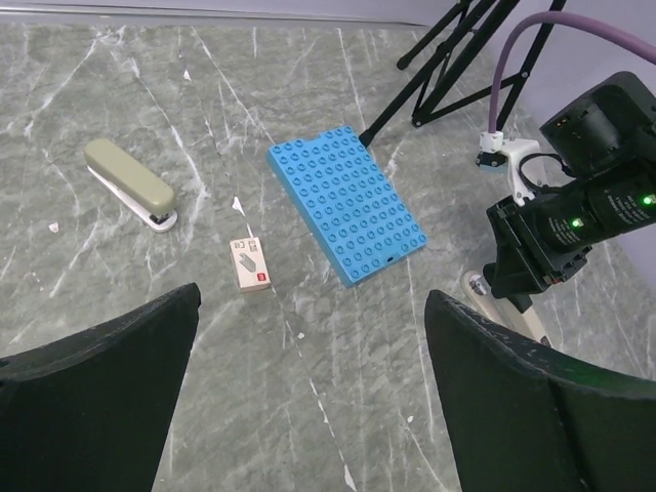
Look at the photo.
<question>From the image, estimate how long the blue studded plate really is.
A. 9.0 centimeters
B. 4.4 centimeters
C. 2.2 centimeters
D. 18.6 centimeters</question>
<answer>D</answer>
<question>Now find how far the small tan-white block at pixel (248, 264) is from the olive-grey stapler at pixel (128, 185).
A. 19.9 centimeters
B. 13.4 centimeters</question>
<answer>B</answer>
